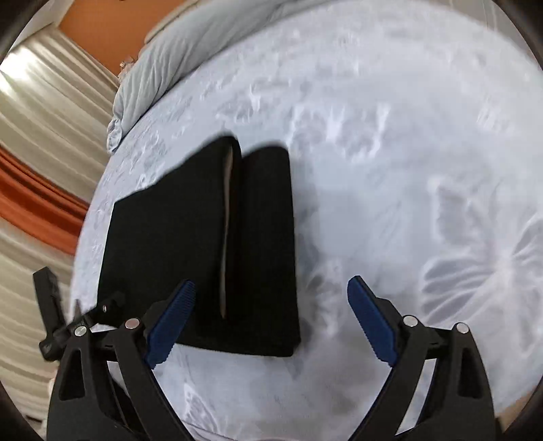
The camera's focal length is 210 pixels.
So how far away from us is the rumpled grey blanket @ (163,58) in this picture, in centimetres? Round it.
Looks like 61 cm.
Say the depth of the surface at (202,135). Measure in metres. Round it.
The camera is 0.33 m from the surface at (202,135).
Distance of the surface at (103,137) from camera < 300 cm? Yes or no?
Yes.
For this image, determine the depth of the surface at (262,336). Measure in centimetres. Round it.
Its depth is about 13 cm.
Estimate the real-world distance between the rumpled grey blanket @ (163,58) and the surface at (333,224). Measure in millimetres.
They're about 983 mm apart.
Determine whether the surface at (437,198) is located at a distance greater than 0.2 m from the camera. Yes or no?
No.
